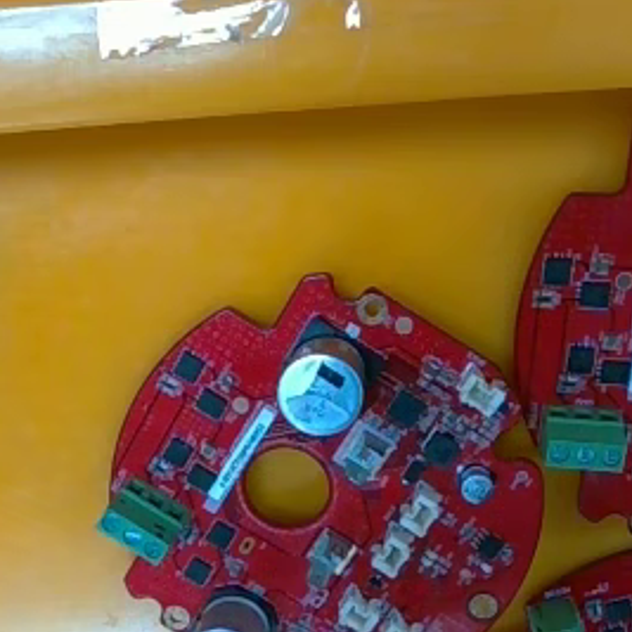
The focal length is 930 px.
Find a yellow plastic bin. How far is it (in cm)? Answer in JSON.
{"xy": [13, 72], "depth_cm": 11.1}
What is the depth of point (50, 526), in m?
0.21
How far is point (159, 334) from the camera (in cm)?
19.4
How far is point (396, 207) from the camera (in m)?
0.18
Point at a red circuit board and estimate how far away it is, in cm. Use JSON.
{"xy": [467, 566], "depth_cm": 20.2}
